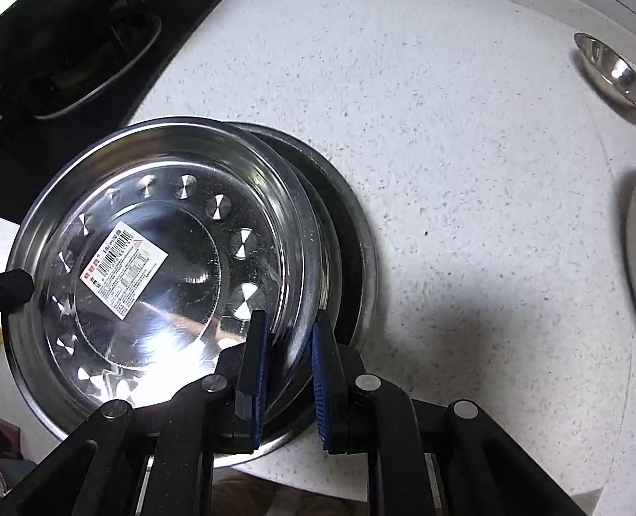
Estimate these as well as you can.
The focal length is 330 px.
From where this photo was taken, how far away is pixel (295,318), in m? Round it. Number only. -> 0.11
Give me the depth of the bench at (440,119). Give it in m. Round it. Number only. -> 0.19
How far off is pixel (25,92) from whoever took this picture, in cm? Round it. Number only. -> 22
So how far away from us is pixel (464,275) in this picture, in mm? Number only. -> 153
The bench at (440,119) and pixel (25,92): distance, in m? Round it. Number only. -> 0.43
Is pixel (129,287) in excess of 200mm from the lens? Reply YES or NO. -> NO.
